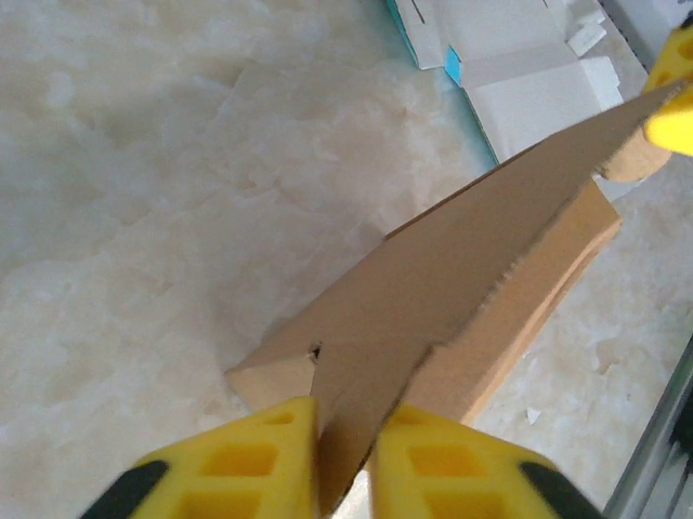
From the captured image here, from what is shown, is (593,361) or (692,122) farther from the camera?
(593,361)

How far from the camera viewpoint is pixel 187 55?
0.293 metres

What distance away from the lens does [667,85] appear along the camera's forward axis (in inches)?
5.99

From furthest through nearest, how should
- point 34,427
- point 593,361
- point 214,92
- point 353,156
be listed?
1. point 593,361
2. point 353,156
3. point 214,92
4. point 34,427

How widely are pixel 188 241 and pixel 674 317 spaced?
482 millimetres

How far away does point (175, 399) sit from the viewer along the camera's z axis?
0.790 ft

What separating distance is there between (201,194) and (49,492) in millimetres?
180

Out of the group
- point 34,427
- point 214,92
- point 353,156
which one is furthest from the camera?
point 353,156

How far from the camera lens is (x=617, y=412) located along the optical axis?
37.6cm

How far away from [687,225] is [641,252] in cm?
10.3

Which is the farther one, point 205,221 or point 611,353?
point 611,353

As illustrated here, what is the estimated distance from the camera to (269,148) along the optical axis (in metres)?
0.300

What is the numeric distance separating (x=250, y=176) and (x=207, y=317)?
99mm

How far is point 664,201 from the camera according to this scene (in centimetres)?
48.4

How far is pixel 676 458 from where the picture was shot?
38.9 cm

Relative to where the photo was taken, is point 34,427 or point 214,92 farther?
point 214,92

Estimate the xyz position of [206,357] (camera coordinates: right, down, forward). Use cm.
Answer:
(-7.9, 5.6, 25.2)

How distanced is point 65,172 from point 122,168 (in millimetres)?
31

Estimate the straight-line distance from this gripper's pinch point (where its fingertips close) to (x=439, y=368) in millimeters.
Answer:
44

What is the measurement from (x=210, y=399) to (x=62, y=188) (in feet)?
0.488

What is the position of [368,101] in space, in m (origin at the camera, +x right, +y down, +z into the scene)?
(0.024, -0.132, 0.346)

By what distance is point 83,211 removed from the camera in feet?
0.802

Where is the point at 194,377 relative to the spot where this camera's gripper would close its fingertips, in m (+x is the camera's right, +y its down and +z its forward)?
(-0.085, 0.033, 0.153)

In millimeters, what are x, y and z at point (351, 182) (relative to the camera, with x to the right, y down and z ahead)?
(9, -61, 321)

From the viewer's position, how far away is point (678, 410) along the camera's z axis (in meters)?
0.405

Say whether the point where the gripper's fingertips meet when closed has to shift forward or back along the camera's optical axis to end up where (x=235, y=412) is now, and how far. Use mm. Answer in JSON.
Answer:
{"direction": "forward", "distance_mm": 158}

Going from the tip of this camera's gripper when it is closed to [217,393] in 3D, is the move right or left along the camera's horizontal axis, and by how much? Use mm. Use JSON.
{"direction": "left", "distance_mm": 73}
